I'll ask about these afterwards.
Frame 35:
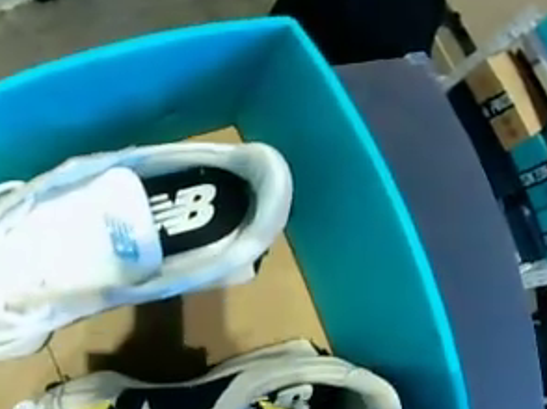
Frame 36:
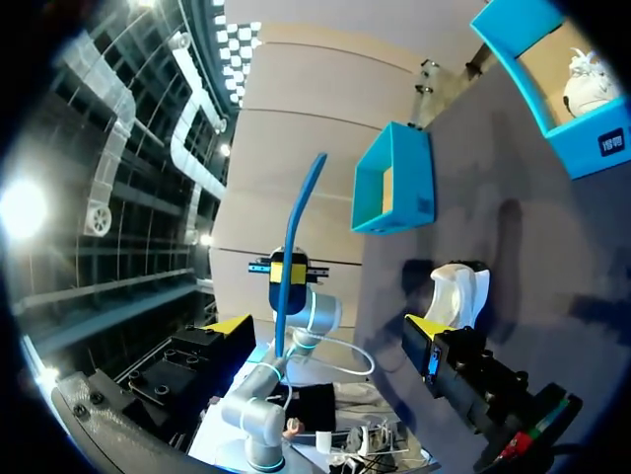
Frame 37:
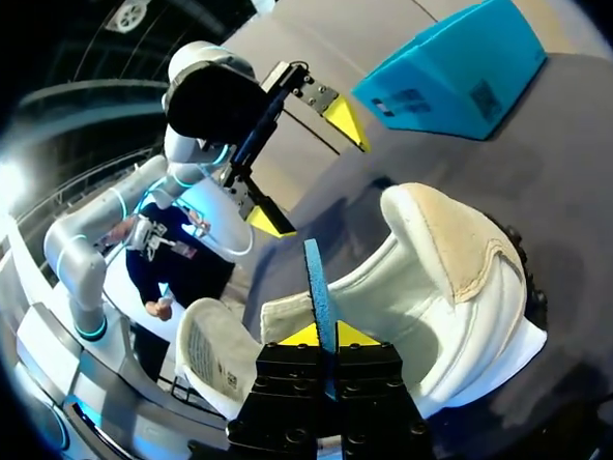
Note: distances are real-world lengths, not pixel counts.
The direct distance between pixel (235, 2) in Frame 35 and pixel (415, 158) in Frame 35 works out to 132cm.
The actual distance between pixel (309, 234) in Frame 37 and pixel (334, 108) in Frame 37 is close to 40cm.
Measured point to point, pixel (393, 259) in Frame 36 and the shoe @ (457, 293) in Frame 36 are 45cm apart.
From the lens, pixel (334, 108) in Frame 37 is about 13cm away.
